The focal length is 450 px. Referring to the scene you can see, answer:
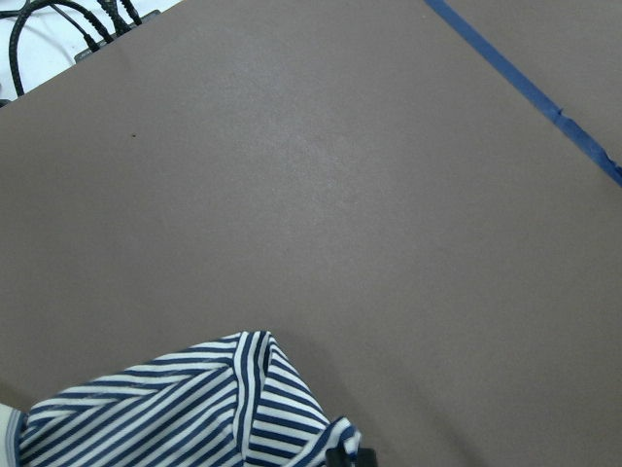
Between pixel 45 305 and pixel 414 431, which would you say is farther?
pixel 45 305

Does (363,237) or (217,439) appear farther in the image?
(363,237)

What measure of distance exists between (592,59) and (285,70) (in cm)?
19.2

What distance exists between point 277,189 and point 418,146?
8.8cm

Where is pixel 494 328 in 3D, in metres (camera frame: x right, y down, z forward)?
(0.093, 0.049, 0.229)

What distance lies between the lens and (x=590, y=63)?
0.907 ft

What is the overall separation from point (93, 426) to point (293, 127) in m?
0.197

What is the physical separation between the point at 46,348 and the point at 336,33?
0.261 metres

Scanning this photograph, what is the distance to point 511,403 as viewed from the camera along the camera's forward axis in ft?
0.711

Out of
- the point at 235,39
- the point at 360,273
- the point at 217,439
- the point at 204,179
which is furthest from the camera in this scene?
the point at 235,39

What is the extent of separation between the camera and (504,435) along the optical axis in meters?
0.212

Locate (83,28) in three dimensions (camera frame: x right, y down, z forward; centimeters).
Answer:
(-20.1, -17.9, 39.3)

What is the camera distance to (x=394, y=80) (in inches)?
11.22

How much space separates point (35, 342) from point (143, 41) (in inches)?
8.19

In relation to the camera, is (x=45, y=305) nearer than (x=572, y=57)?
Yes

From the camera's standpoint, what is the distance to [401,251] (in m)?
0.247

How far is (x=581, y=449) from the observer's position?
0.679 ft

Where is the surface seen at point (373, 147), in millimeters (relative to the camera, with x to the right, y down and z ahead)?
(37, -51, 270)

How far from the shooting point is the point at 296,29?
0.306 meters

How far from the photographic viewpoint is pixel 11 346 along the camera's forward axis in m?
0.246

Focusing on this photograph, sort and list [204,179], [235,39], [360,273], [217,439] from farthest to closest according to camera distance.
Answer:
[235,39] → [204,179] → [360,273] → [217,439]

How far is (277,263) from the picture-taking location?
0.823 feet

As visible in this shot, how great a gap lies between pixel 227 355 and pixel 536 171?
0.198 meters
